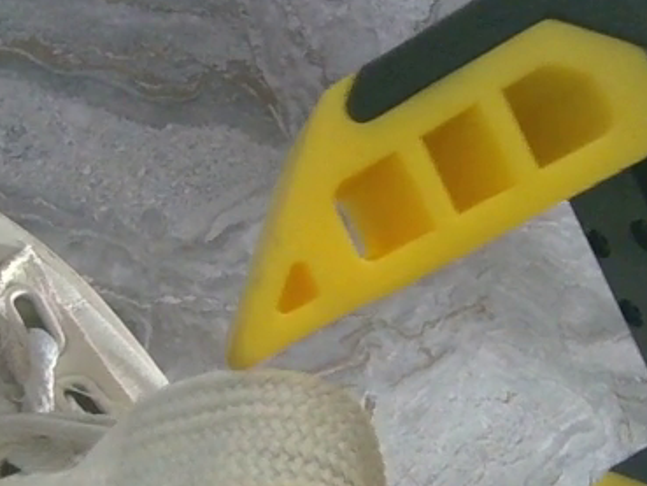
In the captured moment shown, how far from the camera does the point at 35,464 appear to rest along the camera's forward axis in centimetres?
16.7

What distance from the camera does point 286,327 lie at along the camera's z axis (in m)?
0.087

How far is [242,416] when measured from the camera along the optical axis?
0.277 ft

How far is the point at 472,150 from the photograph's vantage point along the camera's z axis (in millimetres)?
86

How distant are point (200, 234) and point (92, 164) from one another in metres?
0.052

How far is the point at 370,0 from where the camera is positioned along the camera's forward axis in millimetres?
440

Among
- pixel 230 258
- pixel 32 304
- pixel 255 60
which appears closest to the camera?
pixel 32 304

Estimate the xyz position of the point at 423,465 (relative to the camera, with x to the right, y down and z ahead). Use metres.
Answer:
(0.045, 0.100, 0.301)

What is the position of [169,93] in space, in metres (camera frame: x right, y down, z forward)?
(-0.071, -0.068, 0.324)

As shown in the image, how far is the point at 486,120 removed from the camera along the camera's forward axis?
82mm

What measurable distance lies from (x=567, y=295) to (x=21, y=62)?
314 millimetres

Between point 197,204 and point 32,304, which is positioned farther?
point 197,204

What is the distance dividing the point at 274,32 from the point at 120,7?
84mm

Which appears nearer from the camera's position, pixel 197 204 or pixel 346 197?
pixel 346 197

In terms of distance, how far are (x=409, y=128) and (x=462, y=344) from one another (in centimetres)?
27.8

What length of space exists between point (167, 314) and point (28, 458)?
0.356ft

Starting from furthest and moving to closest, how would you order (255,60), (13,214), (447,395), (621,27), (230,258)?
(255,60)
(447,395)
(230,258)
(13,214)
(621,27)

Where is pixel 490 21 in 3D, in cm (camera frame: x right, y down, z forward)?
(1.9, -2.5, 8.1)

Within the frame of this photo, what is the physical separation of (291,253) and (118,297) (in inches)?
7.72

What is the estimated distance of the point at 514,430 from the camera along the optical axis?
13.32 inches

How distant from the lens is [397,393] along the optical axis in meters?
0.312

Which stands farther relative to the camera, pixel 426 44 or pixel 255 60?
pixel 255 60

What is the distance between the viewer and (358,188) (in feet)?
0.314
